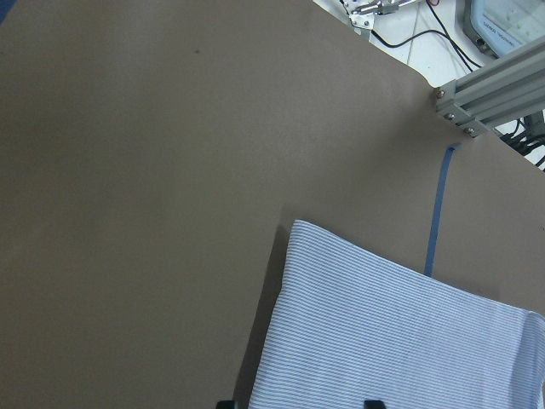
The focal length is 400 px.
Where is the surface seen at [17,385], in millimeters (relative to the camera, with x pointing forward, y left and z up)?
(219, 142, -100)

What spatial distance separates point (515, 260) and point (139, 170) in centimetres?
42.1

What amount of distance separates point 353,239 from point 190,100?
18.0 cm

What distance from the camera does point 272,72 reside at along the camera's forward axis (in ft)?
1.114

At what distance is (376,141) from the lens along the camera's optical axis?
383 millimetres

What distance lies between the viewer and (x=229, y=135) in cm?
31.0

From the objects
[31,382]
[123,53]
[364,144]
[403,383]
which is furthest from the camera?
[364,144]

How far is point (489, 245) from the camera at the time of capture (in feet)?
1.427

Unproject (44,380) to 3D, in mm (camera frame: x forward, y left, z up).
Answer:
(226, 131, -99)

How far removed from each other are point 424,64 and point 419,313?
41.1cm

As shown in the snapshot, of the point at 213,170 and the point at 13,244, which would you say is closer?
the point at 13,244

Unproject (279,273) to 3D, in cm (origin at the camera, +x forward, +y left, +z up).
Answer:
(31.0, -0.5, -5.2)

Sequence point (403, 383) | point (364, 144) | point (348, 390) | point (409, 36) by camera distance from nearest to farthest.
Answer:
point (348, 390)
point (403, 383)
point (364, 144)
point (409, 36)

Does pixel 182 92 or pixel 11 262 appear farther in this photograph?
pixel 182 92

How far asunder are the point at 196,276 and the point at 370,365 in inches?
6.55

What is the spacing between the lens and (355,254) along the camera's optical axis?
1.115ft

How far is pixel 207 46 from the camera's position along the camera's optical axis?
12.38 inches

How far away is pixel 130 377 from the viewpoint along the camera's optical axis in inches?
9.71

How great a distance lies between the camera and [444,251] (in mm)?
400

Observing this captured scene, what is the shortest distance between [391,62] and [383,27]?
0.205m

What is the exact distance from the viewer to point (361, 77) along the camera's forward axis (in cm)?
38.9

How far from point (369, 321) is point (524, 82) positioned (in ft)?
0.834

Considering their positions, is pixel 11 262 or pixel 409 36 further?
pixel 409 36
